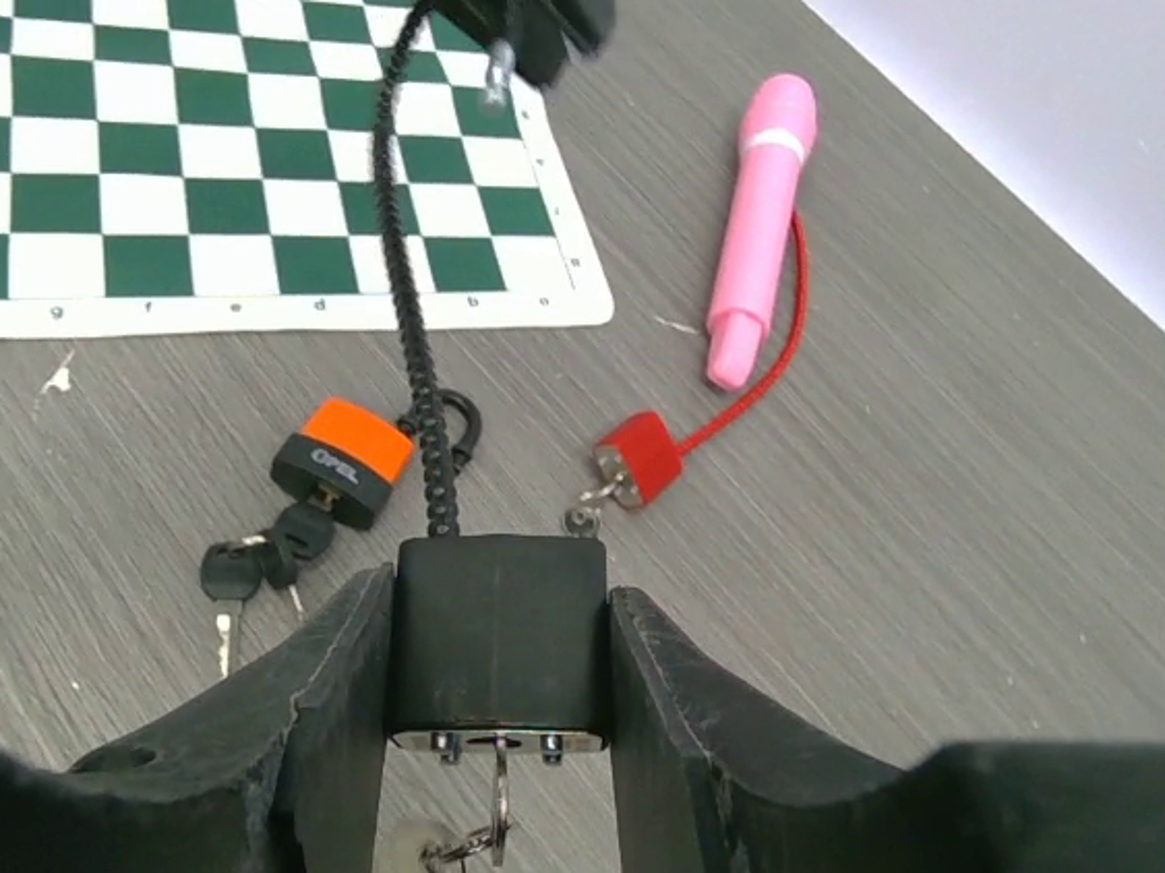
- To reach the padlock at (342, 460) from the image centre, should the gripper move away from or towards the image's right edge?
= away from
- Is the left half of the image free of the key at (232, 574)?
= no
